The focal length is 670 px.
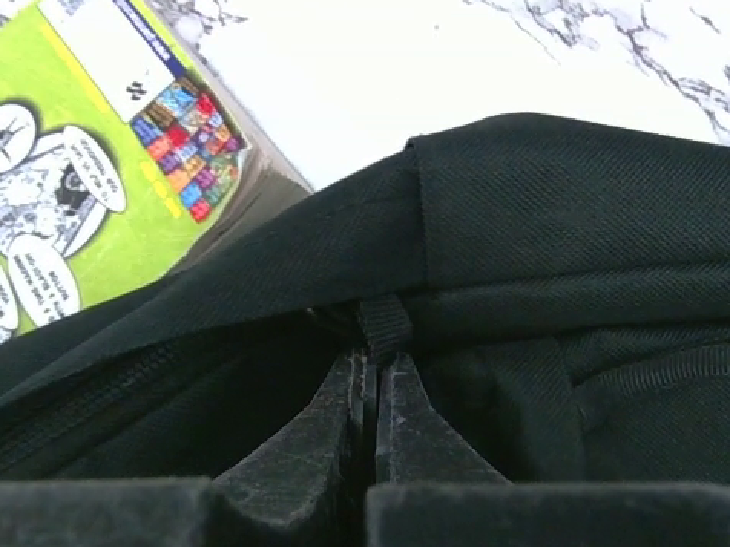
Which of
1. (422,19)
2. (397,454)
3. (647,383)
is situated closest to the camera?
(397,454)

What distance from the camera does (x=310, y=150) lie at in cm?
25.4

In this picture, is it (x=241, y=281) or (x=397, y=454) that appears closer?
(x=397, y=454)

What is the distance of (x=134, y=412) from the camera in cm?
13.4

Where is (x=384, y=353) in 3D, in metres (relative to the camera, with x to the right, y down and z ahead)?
(0.004, 0.016, 0.137)

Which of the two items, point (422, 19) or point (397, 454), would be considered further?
point (422, 19)

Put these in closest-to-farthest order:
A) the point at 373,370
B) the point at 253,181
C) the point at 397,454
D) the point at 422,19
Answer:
the point at 397,454 → the point at 373,370 → the point at 253,181 → the point at 422,19

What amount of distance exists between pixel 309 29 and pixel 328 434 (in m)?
0.204

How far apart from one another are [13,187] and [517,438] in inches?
7.54

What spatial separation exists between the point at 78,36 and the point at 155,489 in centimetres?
25.2

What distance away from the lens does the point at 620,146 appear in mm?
150

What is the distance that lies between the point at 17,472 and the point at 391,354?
0.247ft

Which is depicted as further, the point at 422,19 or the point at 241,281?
the point at 422,19

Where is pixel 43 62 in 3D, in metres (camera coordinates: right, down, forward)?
(-0.117, -0.077, 0.249)

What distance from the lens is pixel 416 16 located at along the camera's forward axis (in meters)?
0.252

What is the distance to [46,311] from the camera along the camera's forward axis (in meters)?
0.220

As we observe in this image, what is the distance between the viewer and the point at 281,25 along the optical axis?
0.262 metres

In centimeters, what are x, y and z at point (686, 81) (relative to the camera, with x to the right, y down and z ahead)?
(11.5, -6.8, 23.0)

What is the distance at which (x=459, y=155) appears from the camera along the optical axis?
5.81 inches

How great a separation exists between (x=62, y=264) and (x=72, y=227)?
13 millimetres

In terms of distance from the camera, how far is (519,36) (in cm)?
24.4

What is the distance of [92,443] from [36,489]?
0.349 feet

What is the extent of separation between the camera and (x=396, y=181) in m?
0.147
